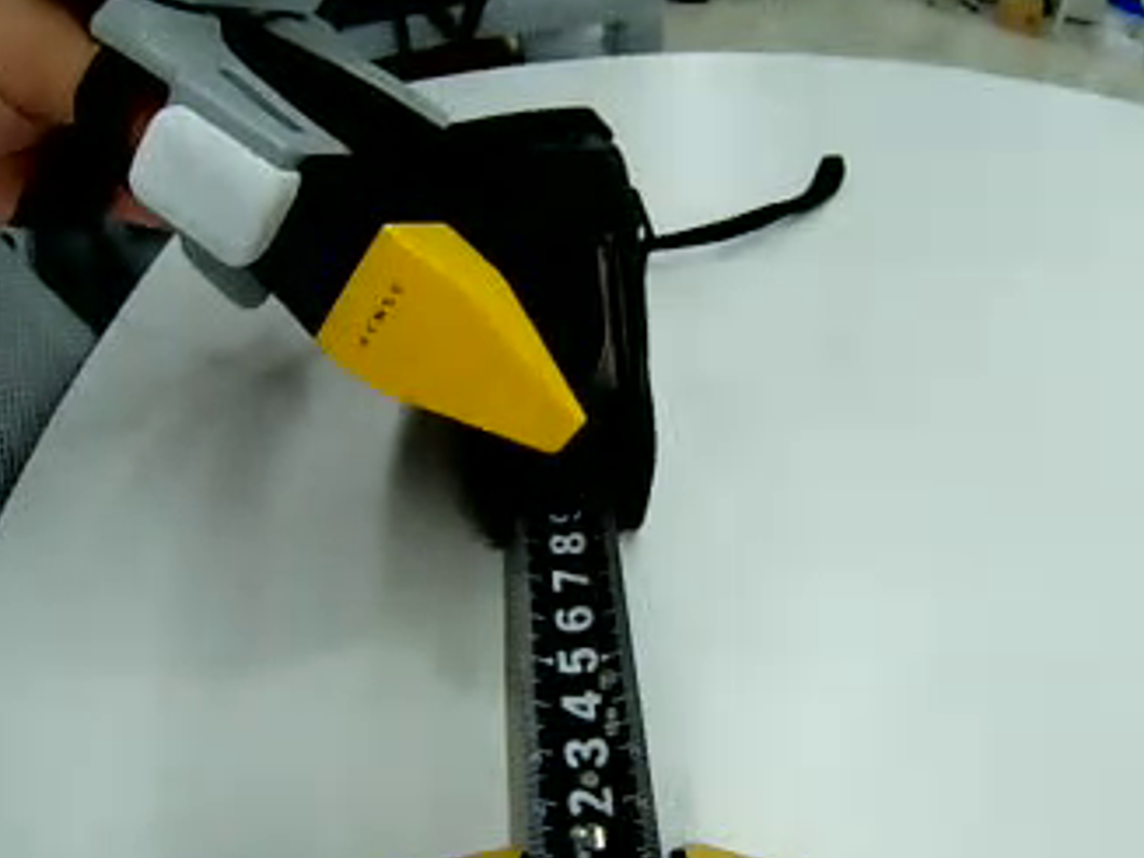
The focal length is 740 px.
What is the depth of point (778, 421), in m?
0.206
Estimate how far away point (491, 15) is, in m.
0.803
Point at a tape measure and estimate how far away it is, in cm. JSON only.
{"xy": [582, 807], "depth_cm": 11.4}
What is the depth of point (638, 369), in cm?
16.2
